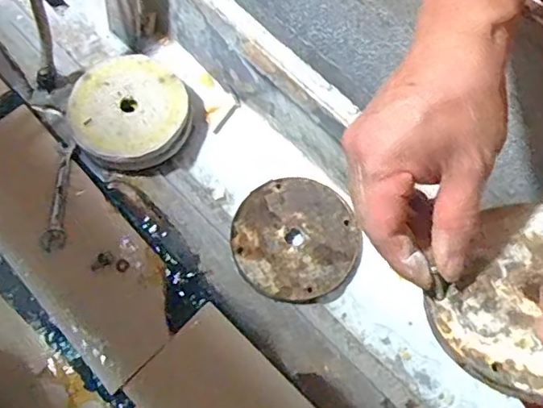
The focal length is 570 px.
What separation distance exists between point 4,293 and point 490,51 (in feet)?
1.578

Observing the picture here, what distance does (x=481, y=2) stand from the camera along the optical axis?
28.4 centimetres

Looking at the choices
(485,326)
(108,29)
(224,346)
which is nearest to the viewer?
(485,326)

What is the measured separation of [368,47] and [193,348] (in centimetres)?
33.6

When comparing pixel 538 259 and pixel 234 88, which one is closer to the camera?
pixel 538 259

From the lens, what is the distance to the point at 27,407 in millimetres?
503

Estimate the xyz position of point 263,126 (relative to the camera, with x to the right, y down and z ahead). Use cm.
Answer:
(-0.8, -8.2, 60.6)

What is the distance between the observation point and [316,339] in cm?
52.5

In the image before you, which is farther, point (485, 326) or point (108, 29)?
point (108, 29)

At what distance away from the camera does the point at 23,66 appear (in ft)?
2.106

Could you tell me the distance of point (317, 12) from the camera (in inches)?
23.20

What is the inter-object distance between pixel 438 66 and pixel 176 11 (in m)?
0.386

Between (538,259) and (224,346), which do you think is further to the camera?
(224,346)

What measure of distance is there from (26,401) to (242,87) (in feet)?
1.195

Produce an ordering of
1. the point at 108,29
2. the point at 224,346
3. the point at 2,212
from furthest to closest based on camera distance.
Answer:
the point at 108,29
the point at 2,212
the point at 224,346

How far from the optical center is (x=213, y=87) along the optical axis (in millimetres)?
622

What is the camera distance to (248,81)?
583 millimetres

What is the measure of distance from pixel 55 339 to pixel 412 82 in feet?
1.342

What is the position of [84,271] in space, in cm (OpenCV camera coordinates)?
(-18.0, 6.5, 54.7)

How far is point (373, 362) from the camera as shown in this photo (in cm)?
51.8

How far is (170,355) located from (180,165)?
0.640 feet

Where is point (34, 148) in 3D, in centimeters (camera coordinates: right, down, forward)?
(-25.0, -5.8, 59.8)

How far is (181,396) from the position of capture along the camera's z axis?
1.660ft
